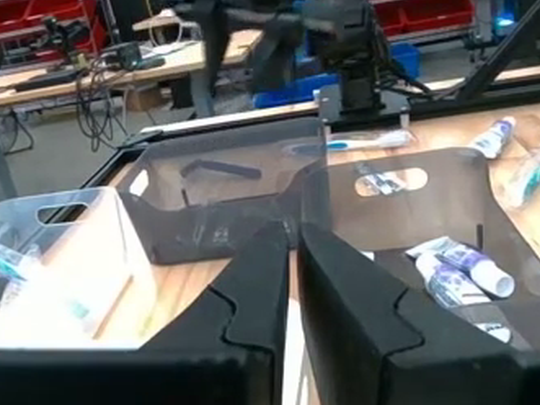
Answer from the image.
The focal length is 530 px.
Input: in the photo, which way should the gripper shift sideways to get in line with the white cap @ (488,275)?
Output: Right
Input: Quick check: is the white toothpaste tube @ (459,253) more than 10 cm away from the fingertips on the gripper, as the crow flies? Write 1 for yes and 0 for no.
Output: 1
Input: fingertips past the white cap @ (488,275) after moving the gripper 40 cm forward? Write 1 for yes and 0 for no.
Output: 1
